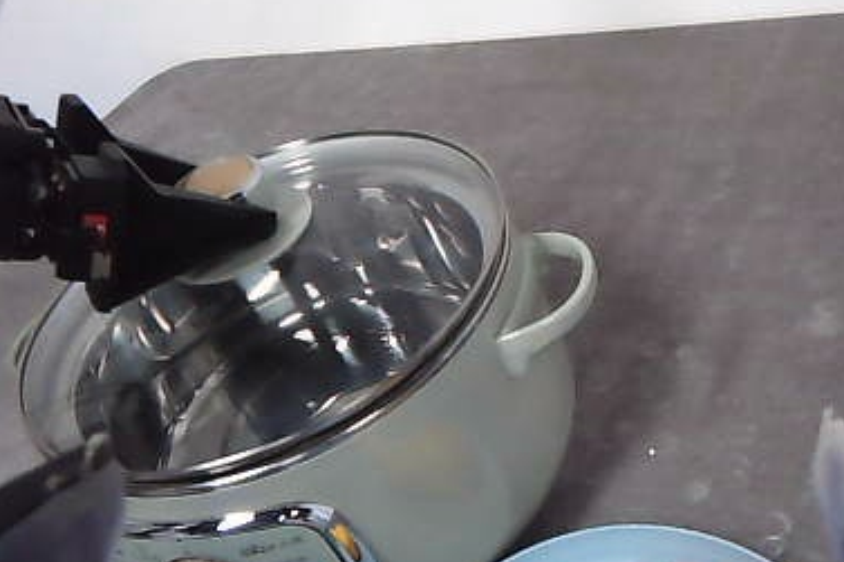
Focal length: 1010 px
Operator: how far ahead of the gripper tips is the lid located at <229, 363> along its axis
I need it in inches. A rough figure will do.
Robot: The lid located at <229, 363>: 14 inches.
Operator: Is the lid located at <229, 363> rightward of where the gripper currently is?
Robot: No.
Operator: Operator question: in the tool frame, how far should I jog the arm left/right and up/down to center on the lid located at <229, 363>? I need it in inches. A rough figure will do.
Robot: Move 5 inches to the left and 7 inches down.
